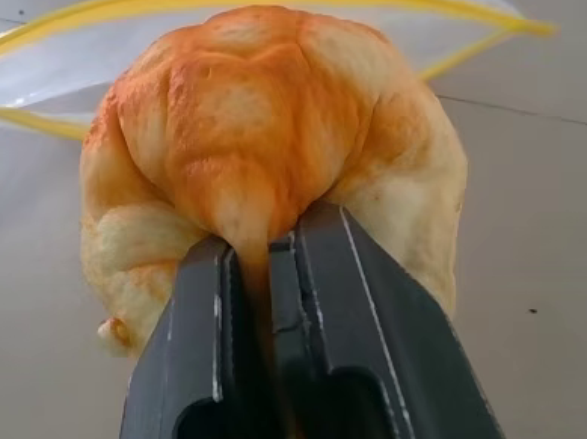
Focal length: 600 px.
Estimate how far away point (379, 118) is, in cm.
9.9
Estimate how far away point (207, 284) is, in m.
0.077
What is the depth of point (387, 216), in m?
0.097
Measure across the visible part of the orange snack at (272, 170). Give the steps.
Actual span: about 6.8 cm
Endpoints: (82, 197), (460, 145)
Span in the image = sqrt((460 - 82)^2 + (197 - 145)^2) = 382 px
